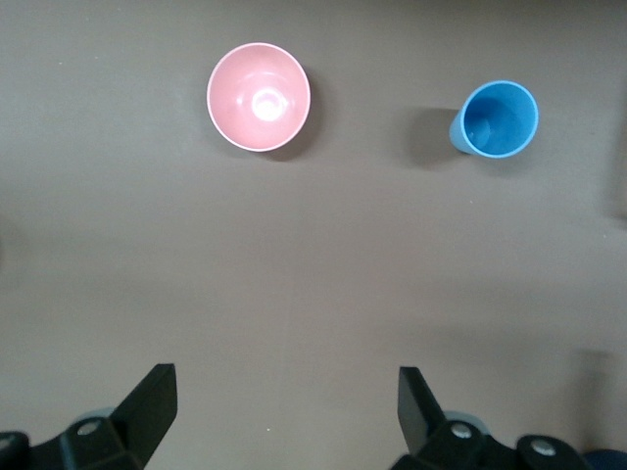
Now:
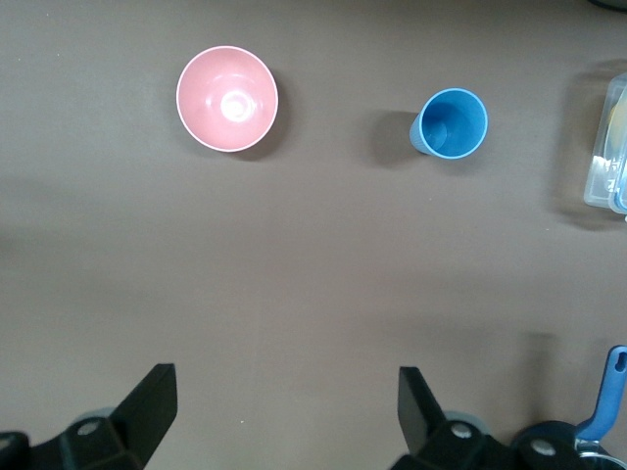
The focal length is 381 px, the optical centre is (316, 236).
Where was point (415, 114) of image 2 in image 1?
[456, 110]
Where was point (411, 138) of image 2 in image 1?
[452, 136]
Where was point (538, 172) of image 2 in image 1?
[594, 173]
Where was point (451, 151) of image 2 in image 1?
[495, 149]
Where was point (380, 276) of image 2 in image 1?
[416, 283]
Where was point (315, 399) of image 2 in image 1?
[345, 409]
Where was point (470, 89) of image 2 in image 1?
[518, 81]
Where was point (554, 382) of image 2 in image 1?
[612, 406]
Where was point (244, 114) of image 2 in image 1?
[275, 112]
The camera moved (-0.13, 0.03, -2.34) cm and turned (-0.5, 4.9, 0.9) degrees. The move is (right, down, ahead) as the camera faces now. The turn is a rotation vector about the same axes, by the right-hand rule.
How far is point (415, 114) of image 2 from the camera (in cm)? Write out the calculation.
Match in image 1: (456, 110)
Lens distortion: small
Without the rotation = (456, 110) rotated by (0.5, -4.9, -0.9) degrees = (418, 108)
Shift in y = 108 − 114 = -6 px, too small to triangulate
Depth by eye ≈ 55.3 cm
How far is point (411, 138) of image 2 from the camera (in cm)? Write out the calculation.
Match in image 1: (452, 136)
Lens distortion: small
Without the rotation = (452, 136) rotated by (0.5, -4.9, -0.9) degrees = (415, 133)
Shift in y = 133 − 138 = -5 px, too small to triangulate
Depth by eye ≈ 54.0 cm
